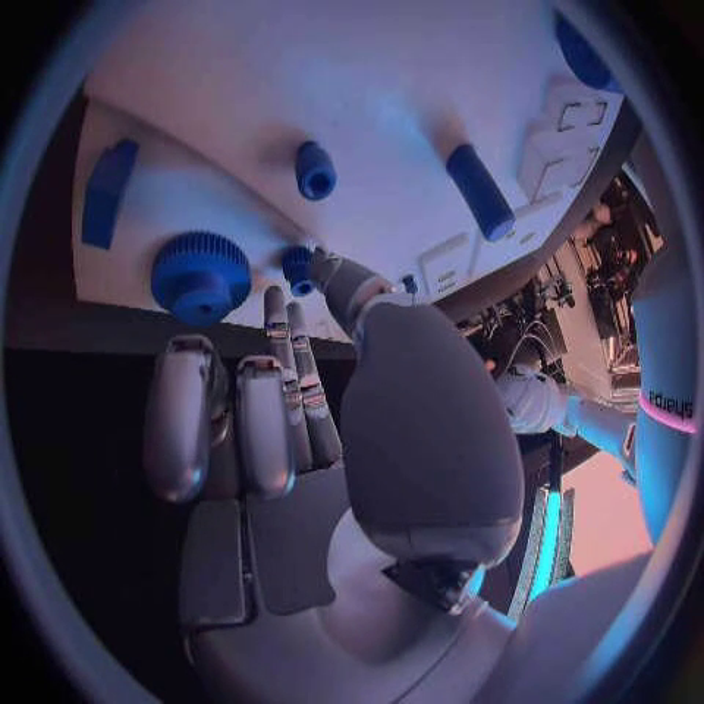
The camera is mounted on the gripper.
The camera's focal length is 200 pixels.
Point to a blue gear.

column 200, row 273

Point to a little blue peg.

column 299, row 264

